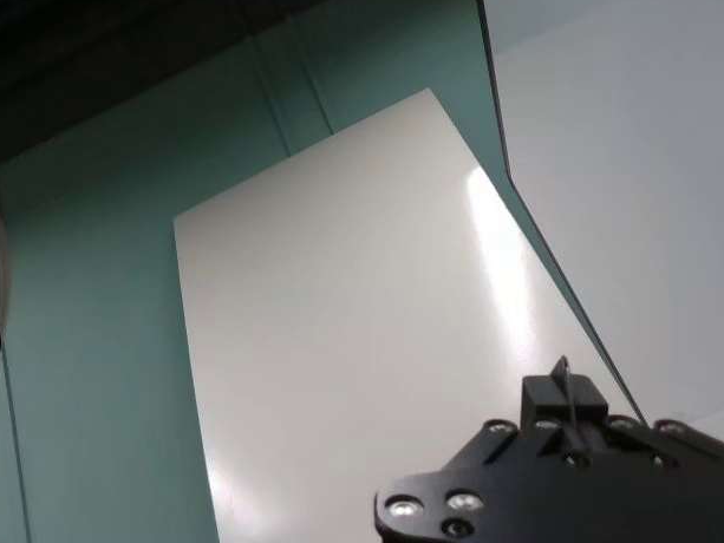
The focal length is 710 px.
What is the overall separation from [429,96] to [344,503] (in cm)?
114.1

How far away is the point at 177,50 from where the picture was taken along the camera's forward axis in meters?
2.501

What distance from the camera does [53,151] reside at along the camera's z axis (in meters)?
2.539

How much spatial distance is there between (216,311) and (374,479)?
66.9cm

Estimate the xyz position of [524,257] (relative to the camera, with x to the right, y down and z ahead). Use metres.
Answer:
(0.378, -0.032, 1.653)

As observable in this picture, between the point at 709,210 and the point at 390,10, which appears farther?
the point at 390,10

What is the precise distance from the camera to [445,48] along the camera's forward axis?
7.011ft

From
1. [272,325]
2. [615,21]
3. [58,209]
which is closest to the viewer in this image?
[615,21]

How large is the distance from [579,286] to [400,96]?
1274 millimetres

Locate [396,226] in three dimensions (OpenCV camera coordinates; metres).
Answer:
(0.088, -0.117, 1.838)

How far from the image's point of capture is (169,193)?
2298 millimetres

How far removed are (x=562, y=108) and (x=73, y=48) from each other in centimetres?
226.4

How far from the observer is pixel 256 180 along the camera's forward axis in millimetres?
2118

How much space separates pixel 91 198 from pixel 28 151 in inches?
15.25

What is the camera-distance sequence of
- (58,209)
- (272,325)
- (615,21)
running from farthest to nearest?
(58,209), (272,325), (615,21)

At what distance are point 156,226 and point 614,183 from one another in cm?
173.6

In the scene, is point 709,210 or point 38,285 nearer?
point 709,210

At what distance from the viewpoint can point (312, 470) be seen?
5.173ft

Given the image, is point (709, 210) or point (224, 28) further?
point (224, 28)

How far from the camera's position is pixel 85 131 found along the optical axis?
252.0cm

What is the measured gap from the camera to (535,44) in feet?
2.331

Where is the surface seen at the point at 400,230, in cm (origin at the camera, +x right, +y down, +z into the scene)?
(10.0, -10.4, 182.7)

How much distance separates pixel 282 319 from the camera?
182.0cm
